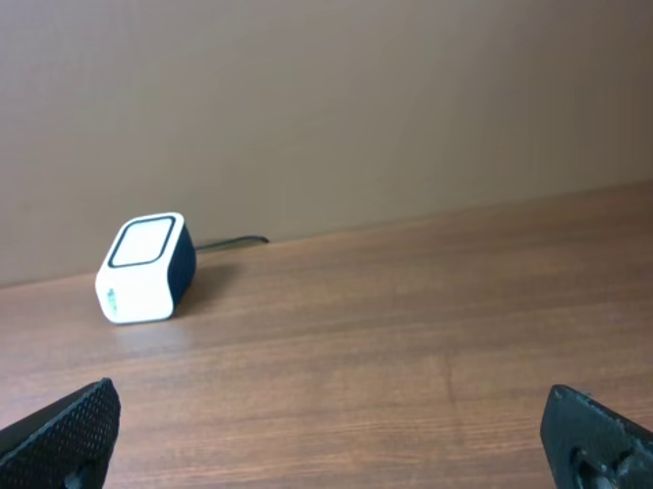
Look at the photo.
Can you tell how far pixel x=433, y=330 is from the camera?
40.0 centimetres
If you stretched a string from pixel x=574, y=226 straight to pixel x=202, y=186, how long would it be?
48.3 centimetres
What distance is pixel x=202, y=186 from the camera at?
61.7 centimetres
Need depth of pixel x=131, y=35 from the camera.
52.9 centimetres
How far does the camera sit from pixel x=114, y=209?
63.6 centimetres
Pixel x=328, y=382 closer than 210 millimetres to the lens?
No
